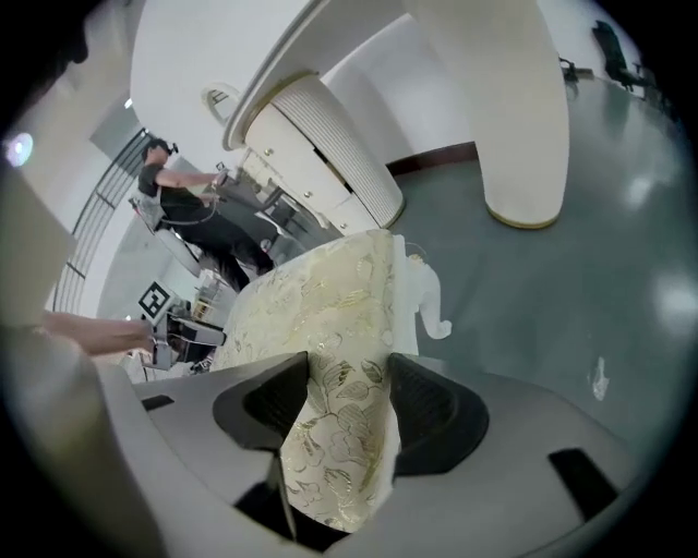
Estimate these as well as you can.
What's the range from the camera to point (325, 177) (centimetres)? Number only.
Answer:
56.3
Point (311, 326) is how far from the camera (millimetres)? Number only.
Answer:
112
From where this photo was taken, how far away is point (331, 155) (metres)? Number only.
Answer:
0.518
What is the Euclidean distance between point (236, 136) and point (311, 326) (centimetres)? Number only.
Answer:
74.6
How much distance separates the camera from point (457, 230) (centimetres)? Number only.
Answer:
55.0
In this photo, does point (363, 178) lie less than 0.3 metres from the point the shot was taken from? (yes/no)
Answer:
no
